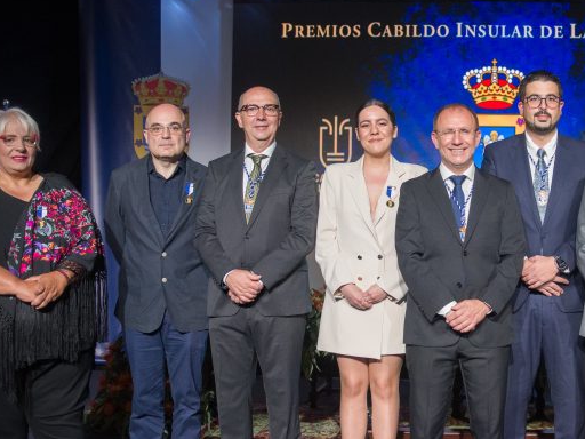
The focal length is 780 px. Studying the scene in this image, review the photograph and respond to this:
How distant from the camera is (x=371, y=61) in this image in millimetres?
7449

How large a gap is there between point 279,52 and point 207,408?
3795 millimetres

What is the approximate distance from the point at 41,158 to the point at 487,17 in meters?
4.51

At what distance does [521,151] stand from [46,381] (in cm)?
227

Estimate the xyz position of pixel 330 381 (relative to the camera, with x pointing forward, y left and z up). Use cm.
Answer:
(583, -29, -122)

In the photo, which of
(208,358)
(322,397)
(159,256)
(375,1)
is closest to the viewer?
(159,256)

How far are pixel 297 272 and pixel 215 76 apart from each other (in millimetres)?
4620

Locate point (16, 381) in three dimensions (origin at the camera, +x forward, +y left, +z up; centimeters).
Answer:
(334, 111, -66)

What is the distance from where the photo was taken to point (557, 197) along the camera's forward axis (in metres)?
3.30

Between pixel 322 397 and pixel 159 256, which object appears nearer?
pixel 159 256

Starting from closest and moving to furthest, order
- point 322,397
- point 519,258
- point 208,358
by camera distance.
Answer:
point 519,258, point 208,358, point 322,397

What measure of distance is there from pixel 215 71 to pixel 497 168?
4755mm

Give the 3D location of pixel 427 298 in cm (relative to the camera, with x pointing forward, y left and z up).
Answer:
(305, -54, -32)

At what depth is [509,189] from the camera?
3.19 metres

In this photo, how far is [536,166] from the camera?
3.40 metres

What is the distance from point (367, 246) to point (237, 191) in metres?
0.65

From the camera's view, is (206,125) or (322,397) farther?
(206,125)

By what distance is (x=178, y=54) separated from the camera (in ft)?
25.6

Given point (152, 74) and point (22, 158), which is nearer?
point (22, 158)

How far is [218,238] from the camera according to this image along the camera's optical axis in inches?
140

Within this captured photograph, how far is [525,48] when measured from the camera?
710cm

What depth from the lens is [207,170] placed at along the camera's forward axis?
3.77m

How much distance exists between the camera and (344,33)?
24.6ft
